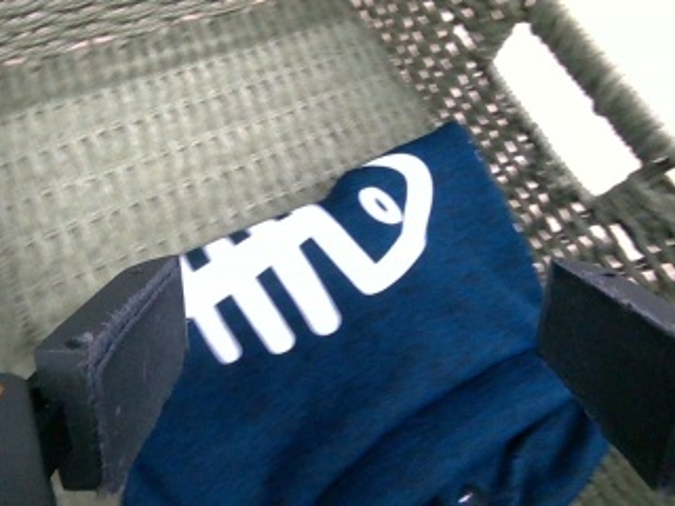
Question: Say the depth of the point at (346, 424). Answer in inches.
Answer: 7.4

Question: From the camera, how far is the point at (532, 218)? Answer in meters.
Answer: 0.238

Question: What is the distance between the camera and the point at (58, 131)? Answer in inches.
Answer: 10.1

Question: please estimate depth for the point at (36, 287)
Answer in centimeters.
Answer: 22.3

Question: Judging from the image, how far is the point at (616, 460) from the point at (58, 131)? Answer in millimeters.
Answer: 346

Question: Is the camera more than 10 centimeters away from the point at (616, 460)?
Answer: yes

